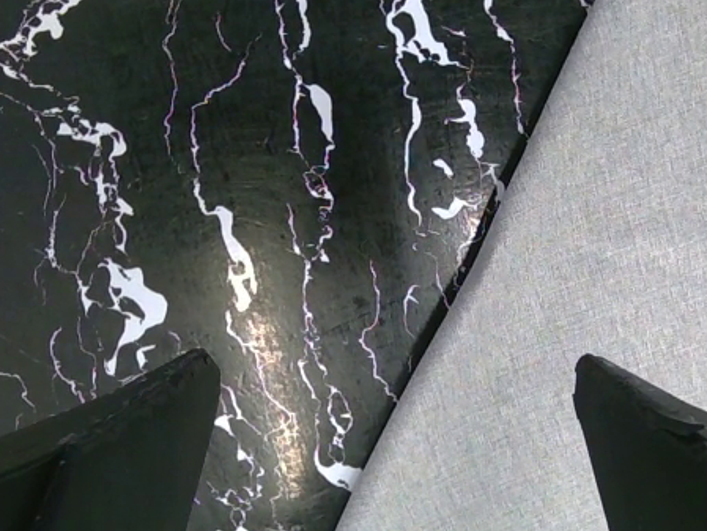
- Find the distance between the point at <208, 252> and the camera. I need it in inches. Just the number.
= 12.1
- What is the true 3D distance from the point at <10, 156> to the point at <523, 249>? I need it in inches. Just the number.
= 9.7
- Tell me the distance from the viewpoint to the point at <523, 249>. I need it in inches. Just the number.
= 11.6
